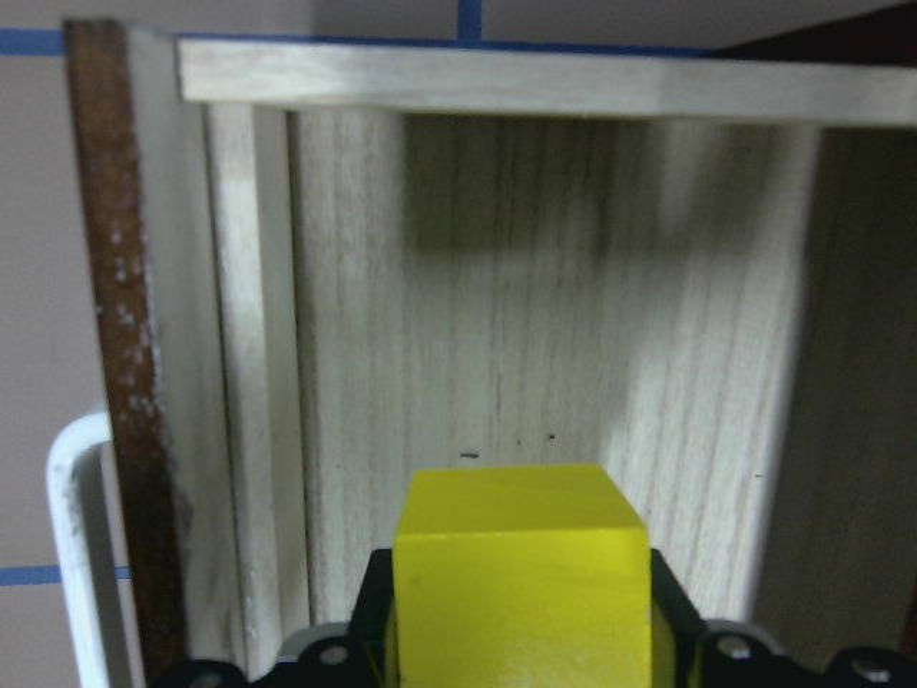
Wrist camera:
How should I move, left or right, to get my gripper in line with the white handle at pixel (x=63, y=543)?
Left.

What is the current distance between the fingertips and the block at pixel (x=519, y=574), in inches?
1.1 inches.

